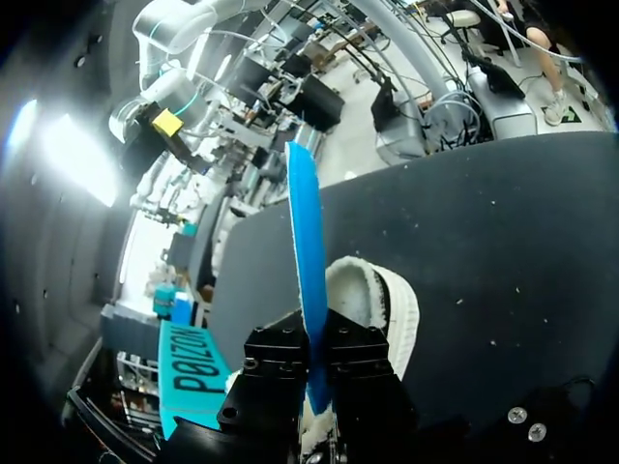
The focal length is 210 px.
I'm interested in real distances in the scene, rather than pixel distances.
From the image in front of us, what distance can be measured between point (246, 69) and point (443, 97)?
186.2 centimetres

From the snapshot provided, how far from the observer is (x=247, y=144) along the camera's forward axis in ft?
6.354

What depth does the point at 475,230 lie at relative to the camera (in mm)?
117

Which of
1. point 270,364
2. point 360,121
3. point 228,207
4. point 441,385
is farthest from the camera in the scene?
point 360,121

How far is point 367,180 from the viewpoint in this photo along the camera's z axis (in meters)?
0.227

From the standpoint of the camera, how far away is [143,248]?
11.189ft

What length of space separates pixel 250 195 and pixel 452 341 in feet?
10.745

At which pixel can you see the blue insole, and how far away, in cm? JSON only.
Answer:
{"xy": [306, 251], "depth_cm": 7.8}

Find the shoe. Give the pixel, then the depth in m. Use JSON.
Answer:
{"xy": [372, 291], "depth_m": 0.117}

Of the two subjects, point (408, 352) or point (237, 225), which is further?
point (237, 225)

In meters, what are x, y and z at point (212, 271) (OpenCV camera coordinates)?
(-0.644, 0.212, 1.155)

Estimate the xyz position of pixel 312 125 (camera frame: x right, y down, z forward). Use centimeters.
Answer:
(-2.5, -118.1, 192.5)

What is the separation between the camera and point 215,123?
1.645m

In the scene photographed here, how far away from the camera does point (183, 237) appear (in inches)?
75.09

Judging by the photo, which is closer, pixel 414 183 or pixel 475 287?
pixel 475 287

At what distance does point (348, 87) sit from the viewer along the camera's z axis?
79.69 inches

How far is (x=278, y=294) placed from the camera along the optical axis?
29.0 cm

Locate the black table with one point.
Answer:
[502, 242]

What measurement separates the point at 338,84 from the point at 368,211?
2975 mm

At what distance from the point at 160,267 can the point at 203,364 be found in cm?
471.4
